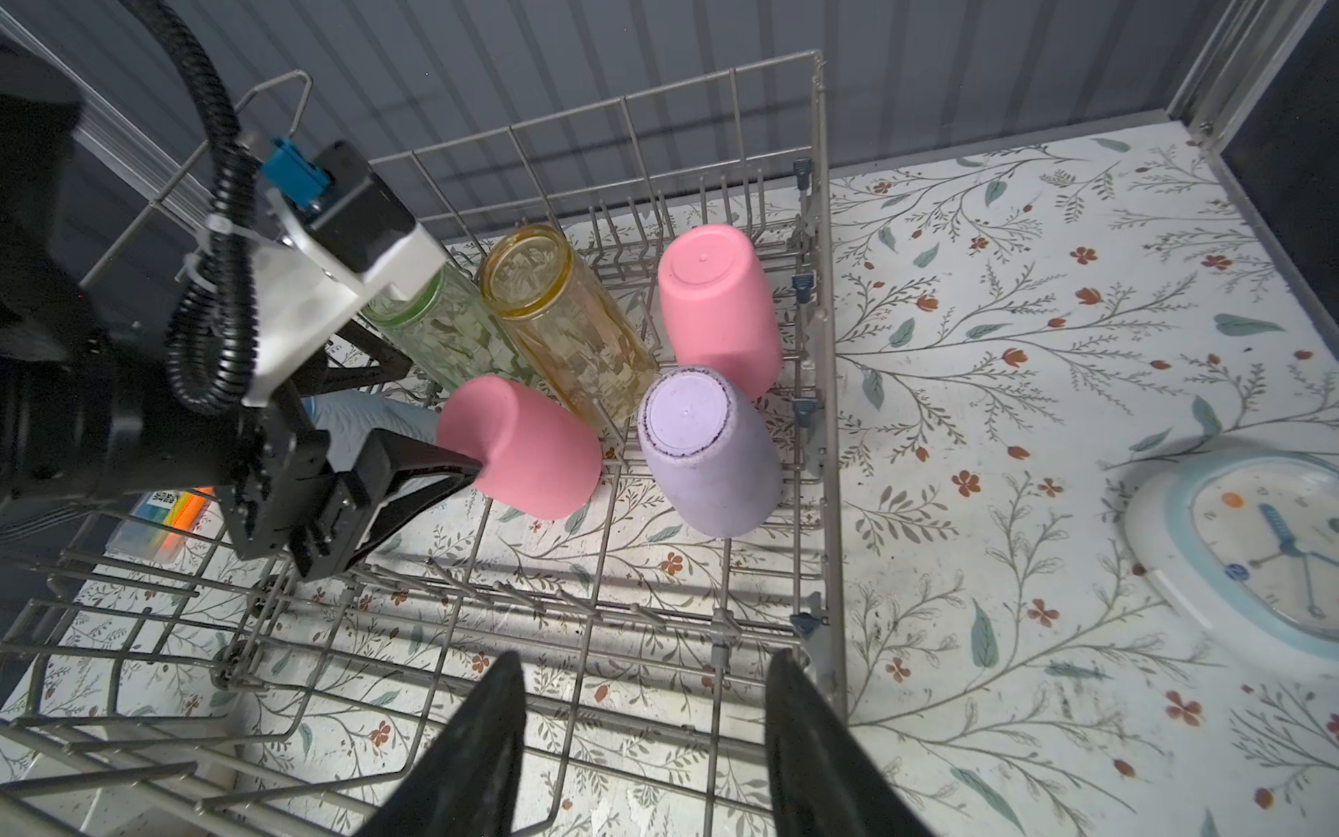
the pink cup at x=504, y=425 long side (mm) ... 114
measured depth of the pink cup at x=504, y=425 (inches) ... 11
